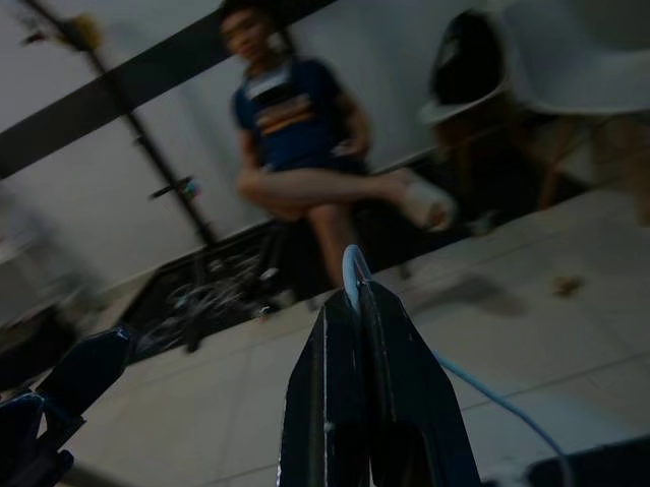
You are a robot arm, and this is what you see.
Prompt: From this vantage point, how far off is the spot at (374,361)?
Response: 3.1 in

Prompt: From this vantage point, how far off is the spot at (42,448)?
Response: 8.9 in

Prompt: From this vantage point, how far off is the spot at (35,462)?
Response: 8.8 in

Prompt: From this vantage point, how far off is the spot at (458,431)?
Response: 2.7 in

